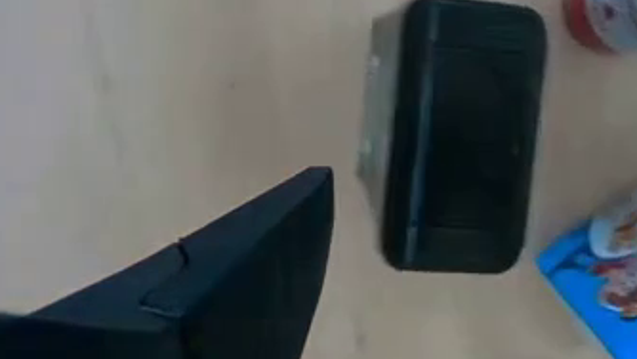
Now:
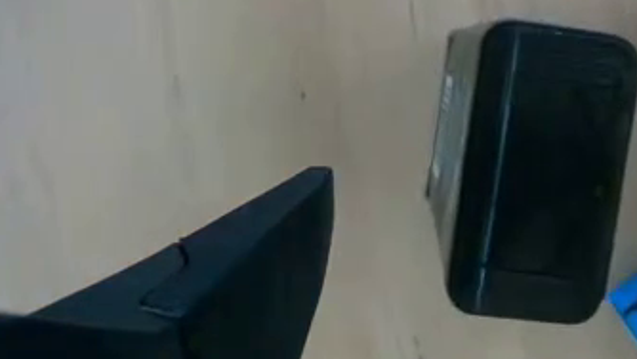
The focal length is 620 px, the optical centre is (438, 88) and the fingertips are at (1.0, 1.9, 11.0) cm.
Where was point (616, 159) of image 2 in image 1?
[529, 119]
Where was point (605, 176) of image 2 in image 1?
[520, 134]
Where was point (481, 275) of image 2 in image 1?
[411, 234]
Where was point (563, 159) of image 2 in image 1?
[482, 120]
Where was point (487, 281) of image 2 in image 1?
[418, 240]
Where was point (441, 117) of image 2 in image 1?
[369, 96]
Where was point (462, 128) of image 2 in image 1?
[389, 98]
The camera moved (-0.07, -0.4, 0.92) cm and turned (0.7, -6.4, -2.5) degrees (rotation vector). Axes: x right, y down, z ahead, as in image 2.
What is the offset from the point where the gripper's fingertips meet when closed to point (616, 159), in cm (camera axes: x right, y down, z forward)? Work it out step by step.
Match in image 1: (529, 119)
Lens distortion: small
With the camera's turn undone = (529, 119) rotated by (-0.7, 6.4, 2.5) degrees = (600, 133)
Disparity in y = 133 - 159 = -26 px
Pixels from centre = 133 - 88 = 45 px
Depth = (focal length × move down - pixels from centre × move ahead) / disparity = (620 × (-0.4) - 45 × 0.92) / (-26) = (-248 - 41.4) / (-26) = -289.4 / (-26) = 11.1 cm
Right of the camera = (x - centre x) × depth / focal length = (616 - 438) × 11.1 / 620 = 3.2 cm
Down from the camera = (y - centre y) × depth / focal length = (159 - 88) × 11.1 / 620 = 1.3 cm
From the fingertips = (right, down, depth) - fingertips = (3.2, 1.3, 11.1) - (1.0, 1.9, 11.0) = (2.2, -0.6, 0.1) cm
Would the fingertips close on that exact spot? maybe
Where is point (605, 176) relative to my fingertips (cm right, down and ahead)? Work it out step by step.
Match in image 1: (520, 134)
Lens distortion: small
With the camera's turn undone = (520, 134) rotated by (-0.7, 6.4, 2.5) degrees = (590, 148)
Disparity in y = 148 - 176 = -28 px
Pixels from centre = 148 - 88 = 60 px
Depth = (focal length × move down - pixels from centre × move ahead) / disparity = (620 × (-0.4) - 60 × 0.92) / (-28) = (-248 - 55.2) / (-28) = -303.2 / (-28) = 10.8 cm
Right of the camera = (x - centre x) × depth / focal length = (605 - 438) × 10.8 / 620 = 2.9 cm
Down from the camera = (y - centre y) × depth / focal length = (176 - 88) × 10.8 / 620 = 1.5 cm
From the fingertips = (right, down, depth) - fingertips = (2.9, 1.5, 10.8) - (1.0, 1.9, 11.0) = (1.9, -0.4, -0.2) cm
Would the fingertips close on that exact spot? yes
